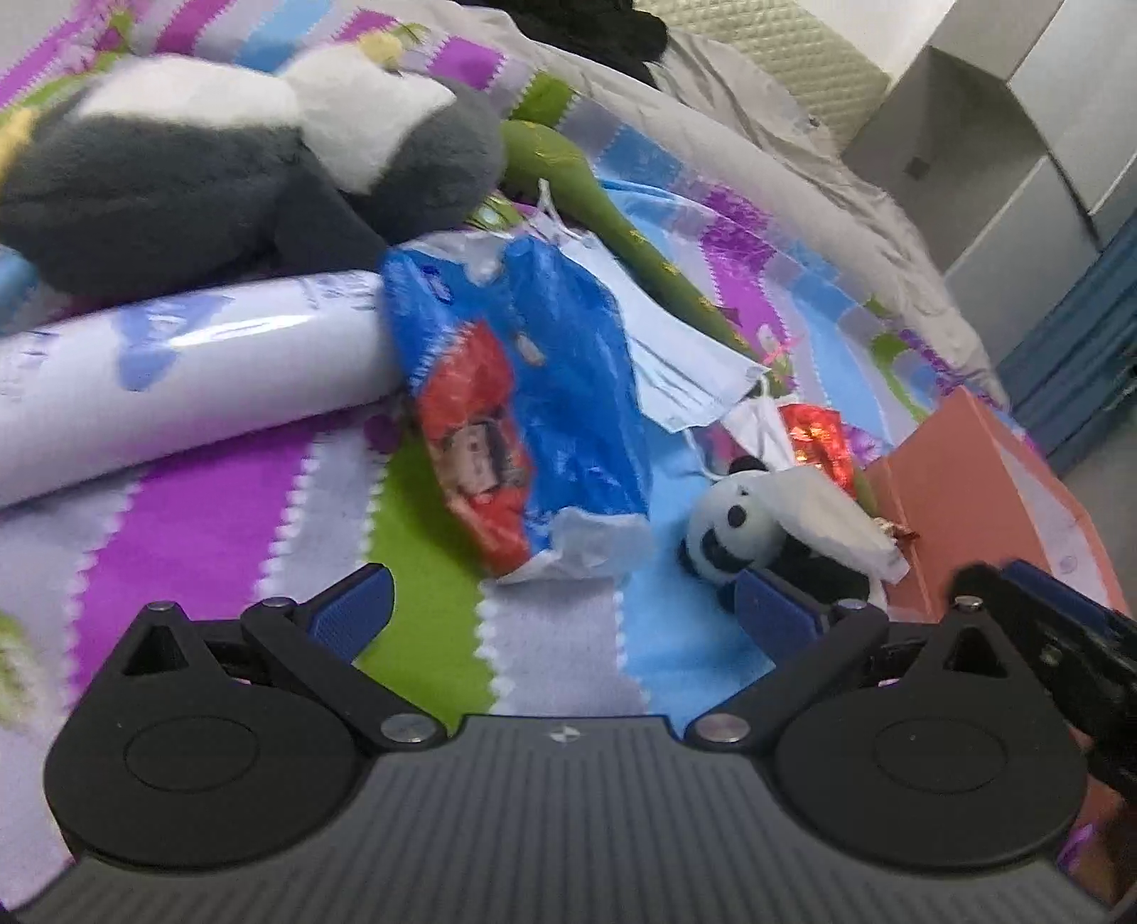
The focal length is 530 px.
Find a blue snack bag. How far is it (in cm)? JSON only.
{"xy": [511, 345], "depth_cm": 21.2}
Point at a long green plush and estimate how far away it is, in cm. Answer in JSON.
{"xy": [539, 152], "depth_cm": 39.8}
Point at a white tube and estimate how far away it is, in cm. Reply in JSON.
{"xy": [195, 341], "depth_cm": 15.2}
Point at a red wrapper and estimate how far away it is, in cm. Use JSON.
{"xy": [815, 428], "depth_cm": 33.9}
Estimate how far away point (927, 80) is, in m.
1.32
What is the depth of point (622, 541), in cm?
20.6
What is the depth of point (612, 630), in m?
0.21
